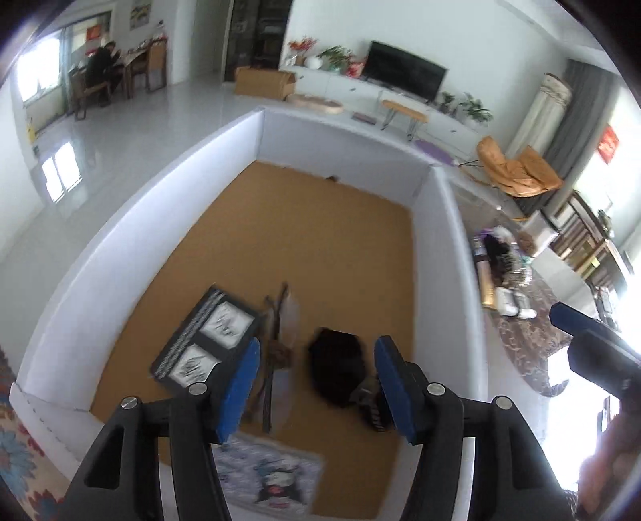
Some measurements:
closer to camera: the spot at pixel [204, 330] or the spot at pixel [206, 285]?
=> spot at pixel [204, 330]
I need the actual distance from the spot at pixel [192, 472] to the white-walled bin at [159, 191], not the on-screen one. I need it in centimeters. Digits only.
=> 24.1
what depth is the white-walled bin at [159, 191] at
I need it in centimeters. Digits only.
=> 19.9
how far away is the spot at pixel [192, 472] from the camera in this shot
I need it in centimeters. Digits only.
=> 4.0
